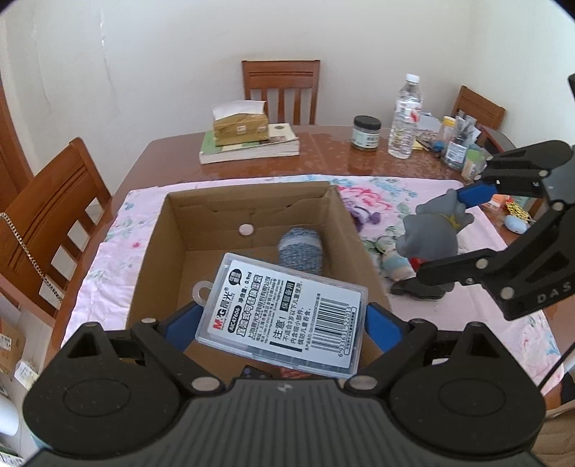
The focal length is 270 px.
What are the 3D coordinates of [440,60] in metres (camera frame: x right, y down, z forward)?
(0.916, -1.057, 1.091)

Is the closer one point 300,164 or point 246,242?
point 246,242

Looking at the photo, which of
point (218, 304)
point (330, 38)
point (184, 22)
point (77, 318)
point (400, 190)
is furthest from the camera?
point (330, 38)

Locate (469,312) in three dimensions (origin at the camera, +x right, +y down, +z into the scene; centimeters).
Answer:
(26.5, 10.1, 30.5)

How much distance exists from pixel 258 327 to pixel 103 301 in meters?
0.311

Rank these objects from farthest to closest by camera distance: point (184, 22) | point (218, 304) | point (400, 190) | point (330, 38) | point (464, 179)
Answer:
point (330, 38)
point (184, 22)
point (464, 179)
point (400, 190)
point (218, 304)

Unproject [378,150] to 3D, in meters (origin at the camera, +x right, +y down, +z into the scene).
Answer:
(0.247, -0.239, 0.642)

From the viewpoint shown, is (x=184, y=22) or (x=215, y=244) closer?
(x=215, y=244)

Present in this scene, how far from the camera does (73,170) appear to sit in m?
0.461

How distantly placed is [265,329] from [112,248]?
385mm

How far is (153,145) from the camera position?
682 mm

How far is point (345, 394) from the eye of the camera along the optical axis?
0.054 m

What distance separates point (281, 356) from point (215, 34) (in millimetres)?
1413

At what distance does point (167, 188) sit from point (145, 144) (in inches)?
43.82

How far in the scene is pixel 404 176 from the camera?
1.815 feet

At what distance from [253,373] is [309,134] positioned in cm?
63.8

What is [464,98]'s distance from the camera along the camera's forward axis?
44.09 inches

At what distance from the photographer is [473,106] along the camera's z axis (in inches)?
42.27

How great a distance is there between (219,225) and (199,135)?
47.2cm

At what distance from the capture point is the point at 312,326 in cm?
13.3

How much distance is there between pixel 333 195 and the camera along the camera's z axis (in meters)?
0.330

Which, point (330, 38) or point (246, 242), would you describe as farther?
point (330, 38)

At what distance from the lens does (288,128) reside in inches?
26.56
